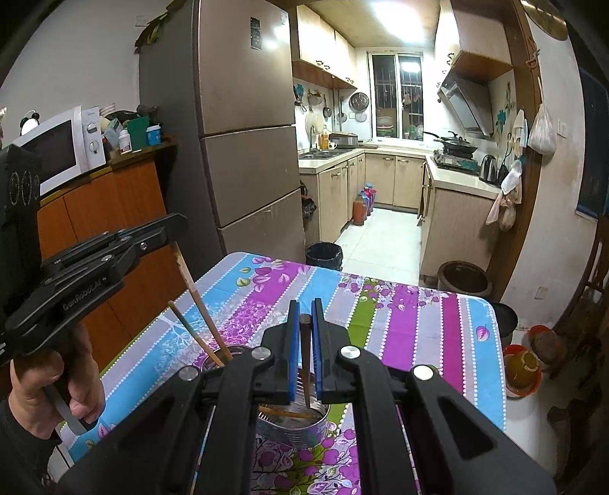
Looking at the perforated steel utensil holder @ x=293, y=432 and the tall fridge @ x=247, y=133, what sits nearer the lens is the perforated steel utensil holder.
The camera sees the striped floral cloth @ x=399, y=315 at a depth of 45.6 cm.
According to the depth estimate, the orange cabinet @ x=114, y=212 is 63.1 cm from the camera.
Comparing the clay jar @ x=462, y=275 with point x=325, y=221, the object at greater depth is point x=325, y=221.
